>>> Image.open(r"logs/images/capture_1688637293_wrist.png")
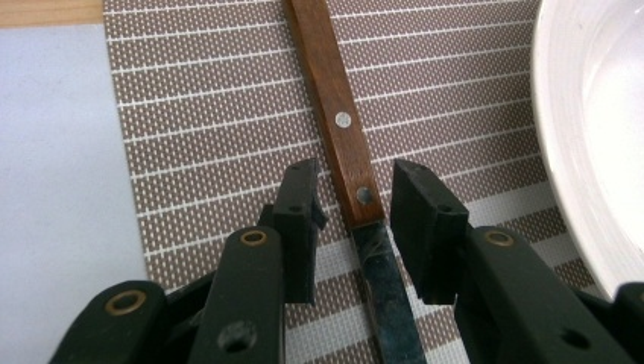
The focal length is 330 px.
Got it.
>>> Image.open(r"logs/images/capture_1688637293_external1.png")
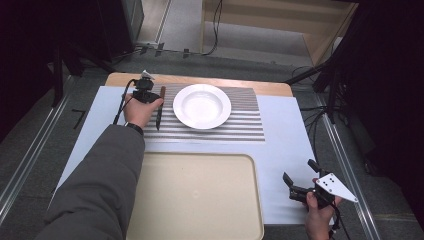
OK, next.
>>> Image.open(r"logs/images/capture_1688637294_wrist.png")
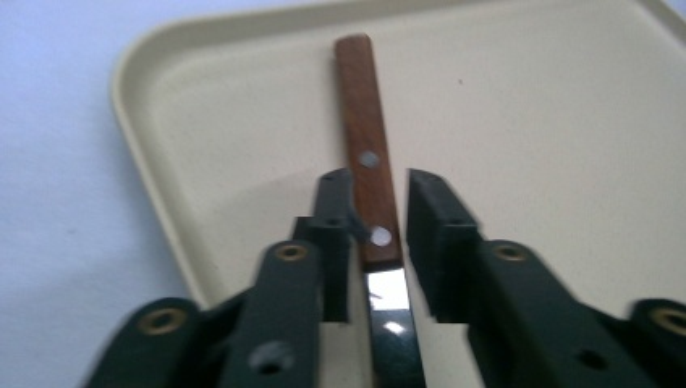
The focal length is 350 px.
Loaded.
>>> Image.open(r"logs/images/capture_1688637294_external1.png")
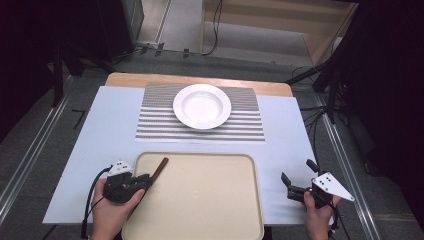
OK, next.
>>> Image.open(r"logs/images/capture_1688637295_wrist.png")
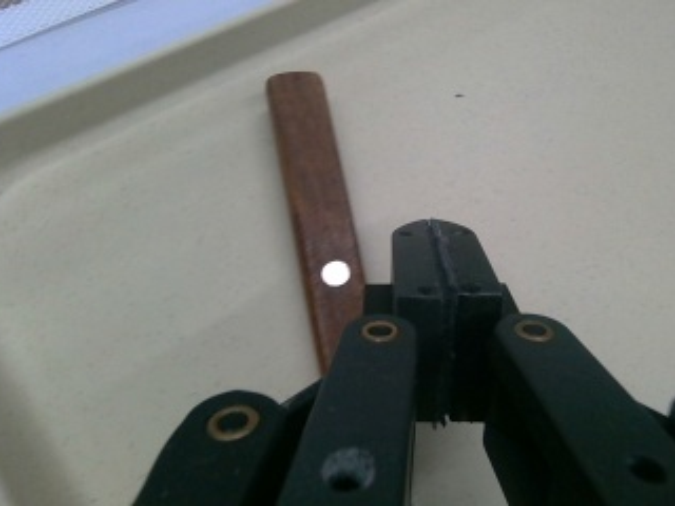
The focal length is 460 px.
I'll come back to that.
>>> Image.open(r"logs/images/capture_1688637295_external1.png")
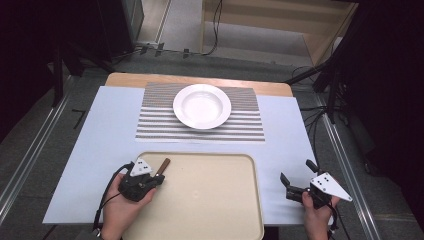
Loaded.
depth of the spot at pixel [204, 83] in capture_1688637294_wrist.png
13.1 centimeters.
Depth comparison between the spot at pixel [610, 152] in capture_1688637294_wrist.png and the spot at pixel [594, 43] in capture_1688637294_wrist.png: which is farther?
The spot at pixel [594, 43] in capture_1688637294_wrist.png.
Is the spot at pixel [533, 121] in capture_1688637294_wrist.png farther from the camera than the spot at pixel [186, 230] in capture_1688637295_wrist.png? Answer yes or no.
Yes.
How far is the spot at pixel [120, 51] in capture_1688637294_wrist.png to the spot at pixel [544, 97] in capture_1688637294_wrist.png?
20.2 centimeters.
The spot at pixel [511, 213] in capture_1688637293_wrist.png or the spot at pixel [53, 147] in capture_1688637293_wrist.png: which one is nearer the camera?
The spot at pixel [53, 147] in capture_1688637293_wrist.png.
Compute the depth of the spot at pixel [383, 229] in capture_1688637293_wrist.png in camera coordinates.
11.5 centimeters.
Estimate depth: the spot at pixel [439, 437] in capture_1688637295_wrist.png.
10.2 centimeters.
